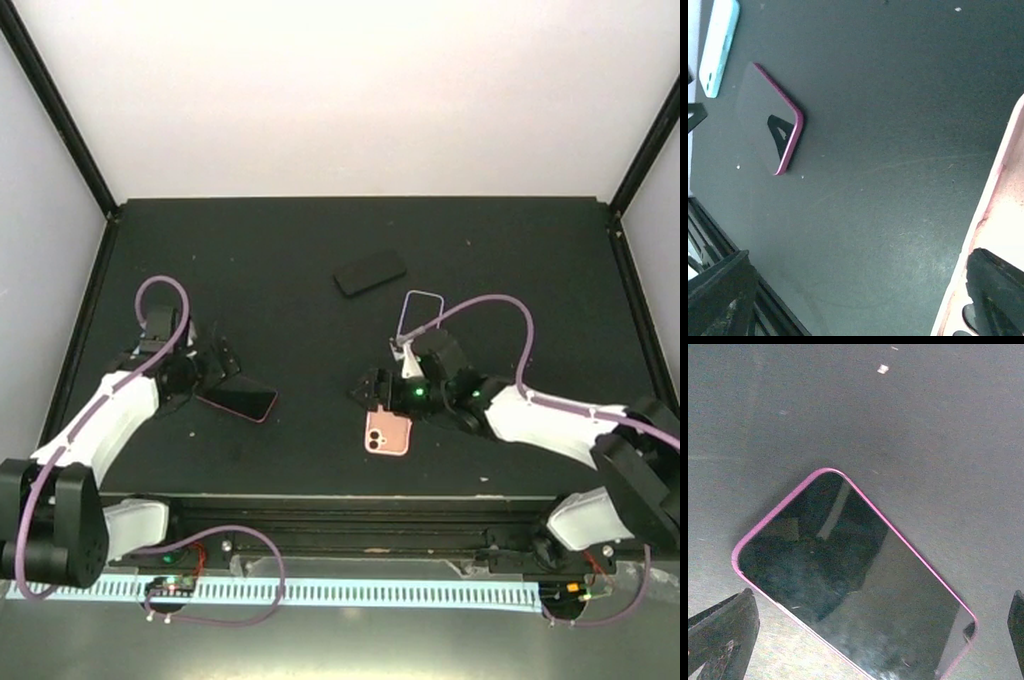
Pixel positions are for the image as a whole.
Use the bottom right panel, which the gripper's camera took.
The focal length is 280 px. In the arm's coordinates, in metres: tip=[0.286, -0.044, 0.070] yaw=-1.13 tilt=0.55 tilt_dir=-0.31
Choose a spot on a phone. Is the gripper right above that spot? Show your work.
Phone: at (854, 581)
Going straight down, the gripper lands at: (843, 570)
Offset right in the image: about 0.006 m
Offset up in the image: about -0.007 m
Image right, in the arm's axes = (cos(yaw), sin(yaw)) = (cos(-1.13), sin(-1.13)) = (0.427, -0.904)
Image up, in the arm's axes = (-sin(yaw), cos(yaw)) = (0.904, 0.427)
Move = offset right * image right + offset up * image up = 0.006 * (0.427, -0.904) + (-0.007) * (0.904, 0.427) = (-0.004, -0.008) m
Goal = tip + move = (0.286, -0.044) + (-0.004, -0.008) = (0.282, -0.052) m
Distance to move = sqrt((-0.004)^2 + (-0.008)^2) = 0.009 m
Lined up (within 0.02 m)? 0.009 < 0.02, so yes
